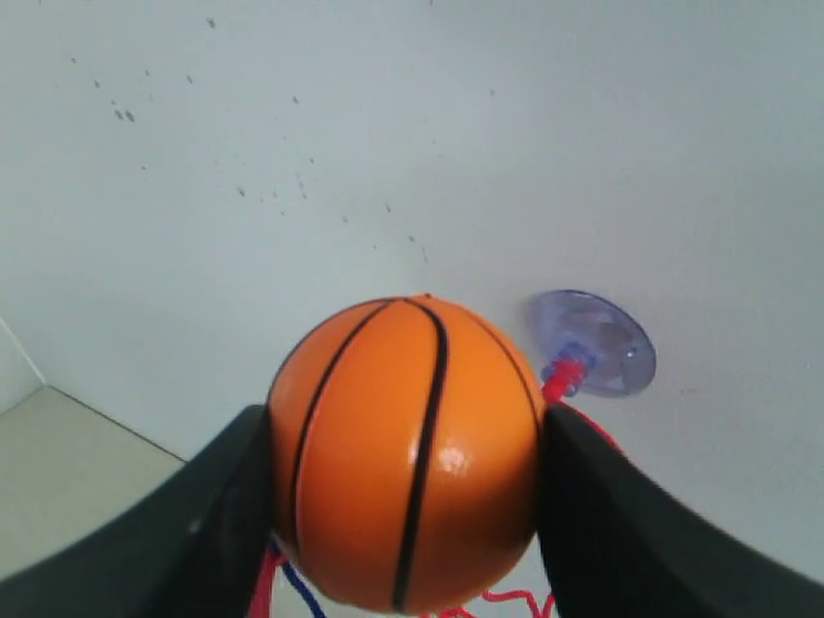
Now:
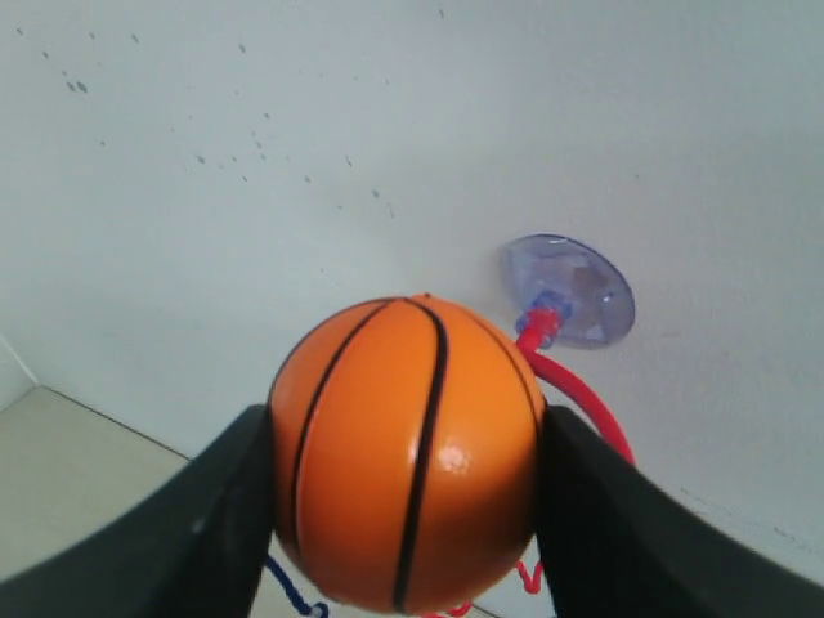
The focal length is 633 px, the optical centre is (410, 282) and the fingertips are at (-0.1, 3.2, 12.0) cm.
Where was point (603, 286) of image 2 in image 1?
[627, 342]
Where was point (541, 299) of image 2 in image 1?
[567, 350]
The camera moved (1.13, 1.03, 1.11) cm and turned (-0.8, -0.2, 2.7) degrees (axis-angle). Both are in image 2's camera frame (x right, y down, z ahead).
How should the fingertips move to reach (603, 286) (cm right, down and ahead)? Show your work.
In image 1: (627, 342)
Lens distortion: small
With the camera's turn undone = (627, 342) rotated by (0.8, 0.2, -2.7) degrees = (632, 323)
Parallax in y = 323 − 286 = 37 px
Pixels from centre = 323 − 282 = 41 px
Depth = (focal length × move down − pixels from centre × move ahead) ÷ parallax = (633 × 1.03 − 41 × 1.11) ÷ 37 = (651.99 − 45.51) ÷ 37 = 606.48 ÷ 37 = 16.4 cm
Right of the camera = (x − centre x) × depth ÷ focal length = (603 − 410) × 16.4 ÷ 633 = 5.0 cm
Down from the camera = (y − centre y) × depth ÷ focal length = (286 − 282) × 16.4 ÷ 633 = 0.1 cm
Offset = (right, down, depth) − fingertips = (5.0, 0.1, 16.4) − (-0.1, 3.2, 12.0) = (5.1, -3.1, 4.4) cm
If I closed now, would that point be between the fingertips? no
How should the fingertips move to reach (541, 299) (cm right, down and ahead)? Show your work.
In image 1: (567, 350)
Lens distortion: small
With the camera's turn undone = (567, 350) rotated by (0.8, 0.2, -2.7) degrees = (572, 334)
Parallax in y = 334 − 299 = 35 px
Pixels from centre = 334 − 282 = 52 px
Depth = (focal length × move down − pixels from centre × move ahead) ÷ parallax = (633 × 1.03 − 52 × 1.11) ÷ 35 = (651.99 − 57.72) ÷ 35 = 594.27 ÷ 35 = 17.0 cm
Right of the camera = (x − centre x) × depth ÷ focal length = (541 − 410) × 17.0 ÷ 633 = 3.5 cm
Down from the camera = (y − centre y) × depth ÷ focal length = (299 − 282) × 17.0 ÷ 633 = 0.5 cm
Offset = (right, down, depth) − fingertips = (3.5, 0.5, 17.0) − (-0.1, 3.2, 12.0) = (3.6, -2.7, 5.0) cm
If I closed now, would that point be between the fingertips? no
